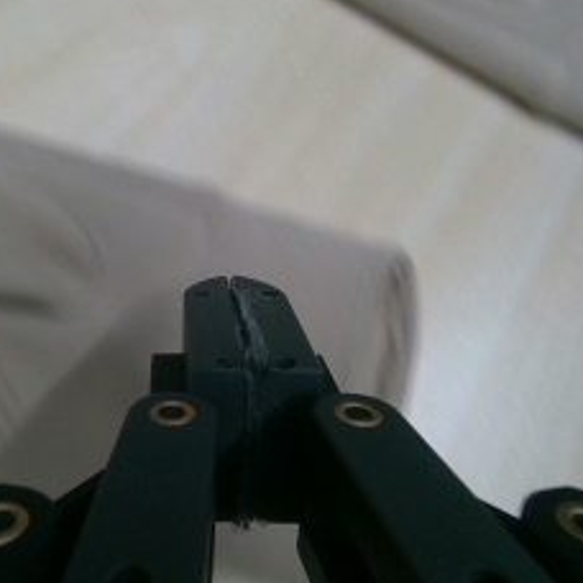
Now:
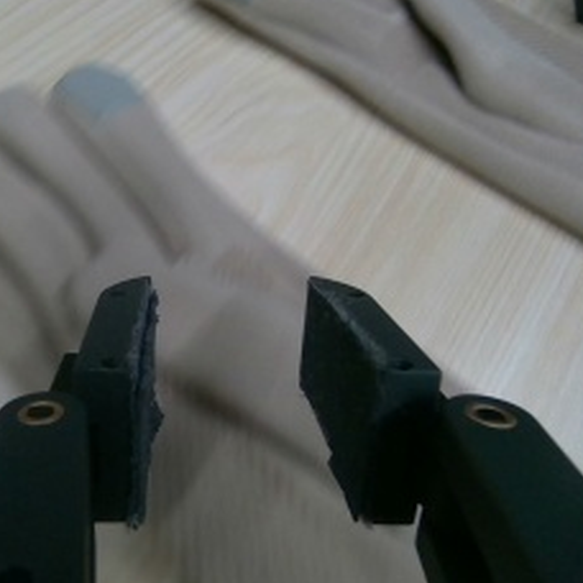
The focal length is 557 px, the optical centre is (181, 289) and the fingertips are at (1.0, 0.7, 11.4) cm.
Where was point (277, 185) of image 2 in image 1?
[195, 46]
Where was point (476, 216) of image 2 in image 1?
[395, 74]
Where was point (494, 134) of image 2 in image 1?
out of view
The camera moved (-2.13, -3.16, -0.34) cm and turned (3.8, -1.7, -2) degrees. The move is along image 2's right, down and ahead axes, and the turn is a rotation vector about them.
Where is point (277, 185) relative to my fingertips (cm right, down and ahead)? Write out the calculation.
Same point in image 1: (195, 46)
Lens distortion: small
With the camera's turn undone = (195, 46) rotated by (-3.8, 1.7, 2) degrees = (219, 89)
Parallax in y = 89 - 185 = -96 px
Pixels from centre = 89 - 289 = -200 px
Depth = (focal length * move down - pixels from centre * move ahead) / parallax = (557 * (-3.16) - (-200) * (-0.34)) / (-96) = (-1760.12 - 68) / (-96) = -1828.12 / (-96) = 19.0 cm
Right of the camera = (x - centre x) * depth / focal length = (277 - 181) * 19.0 / 557 = 3.3 cm
Down from the camera = (y - centre y) * depth / focal length = (185 - 289) * 19.0 / 557 = -3.5 cm
Offset = (right, down, depth) - fingertips = (3.3, -3.5, 19.0) - (1.0, 0.7, 11.4) = (2.3, -4.2, 7.6) cm
Would closing now pinch that exact spot? no
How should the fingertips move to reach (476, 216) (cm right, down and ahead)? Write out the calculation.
Same point in image 1: (395, 74)
Lens distortion: small
With the camera's turn undone = (395, 74) rotated by (-3.8, 1.7, 2) degrees = (416, 121)
Parallax in y = 121 - 216 = -95 px
Pixels from centre = 121 - 289 = -168 px
Depth = (focal length * move down - pixels from centre * move ahead) / parallax = (557 * (-3.16) - (-168) * (-0.34)) / (-95) = (-1760.12 - 57.12) / (-95) = -1817.24 / (-95) = 19.1 cm
Right of the camera = (x - centre x) * depth / focal length = (476 - 181) * 19.1 / 557 = 10.1 cm
Down from the camera = (y - centre y) * depth / focal length = (216 - 289) * 19.1 / 557 = -2.5 cm
Offset = (right, down, depth) - fingertips = (10.1, -2.5, 19.1) - (1.0, 0.7, 11.4) = (9.1, -3.2, 7.7) cm
Would closing now pinch that exact spot? no
